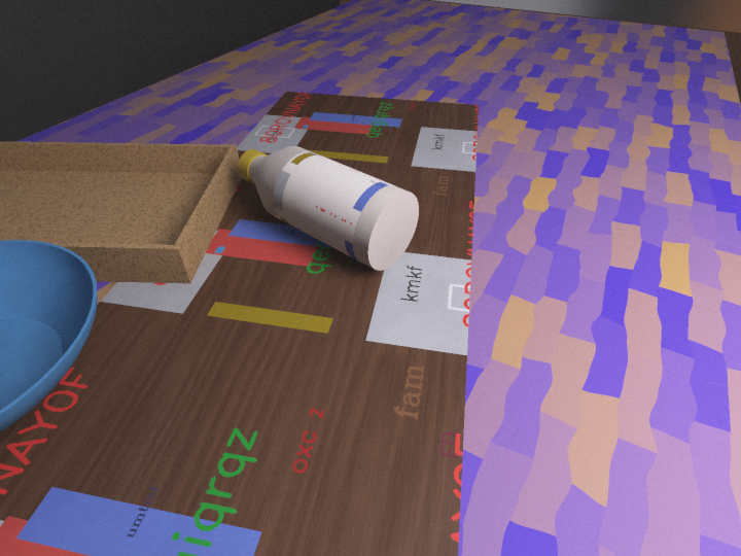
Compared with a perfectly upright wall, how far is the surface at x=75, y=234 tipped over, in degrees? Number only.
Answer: 90
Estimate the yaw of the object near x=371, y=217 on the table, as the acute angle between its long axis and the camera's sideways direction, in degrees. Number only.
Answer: 39
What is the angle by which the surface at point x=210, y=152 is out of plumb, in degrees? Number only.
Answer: 0
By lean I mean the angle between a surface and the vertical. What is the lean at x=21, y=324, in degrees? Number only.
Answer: 90
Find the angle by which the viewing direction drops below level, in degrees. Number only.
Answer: 42
